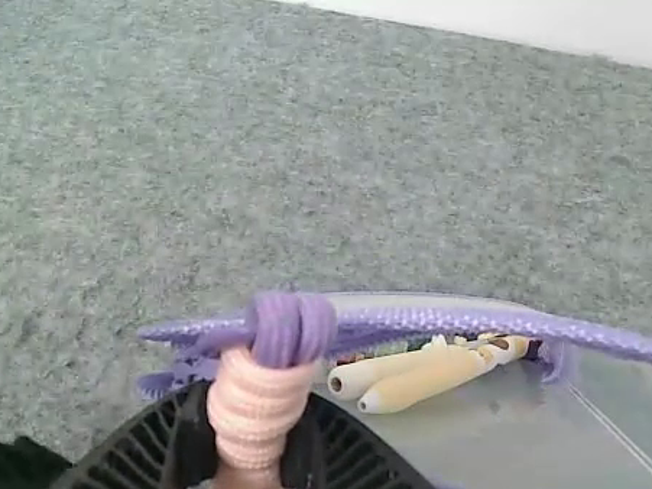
I want to know how far the stationery at [428, 368] is from the camera. Round it. 0.26 m
I want to know how far the surface at [581, 482] is from the camera. Round it. 0.26 m
I want to know how far the surface at [97, 298] is from the camera. Round it. 0.34 m
I want to know how far the surface at [495, 251] is from the camera. Round it. 0.36 m
I want to know how far the surface at [83, 274] is from the camera. Round it. 0.35 m
